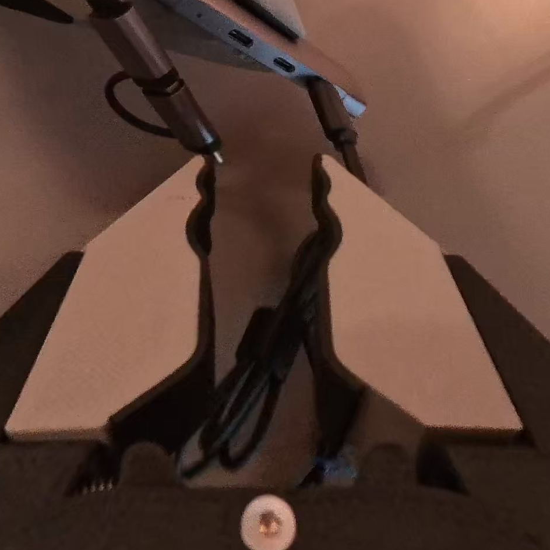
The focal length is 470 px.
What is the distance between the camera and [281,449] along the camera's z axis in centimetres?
23.5

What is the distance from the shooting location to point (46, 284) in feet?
0.282

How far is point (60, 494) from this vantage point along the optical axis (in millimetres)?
60

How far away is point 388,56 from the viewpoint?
0.828 feet

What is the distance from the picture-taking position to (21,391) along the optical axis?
70 millimetres

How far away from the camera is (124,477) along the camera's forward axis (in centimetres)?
6.2

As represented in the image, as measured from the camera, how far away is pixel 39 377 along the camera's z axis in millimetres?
72
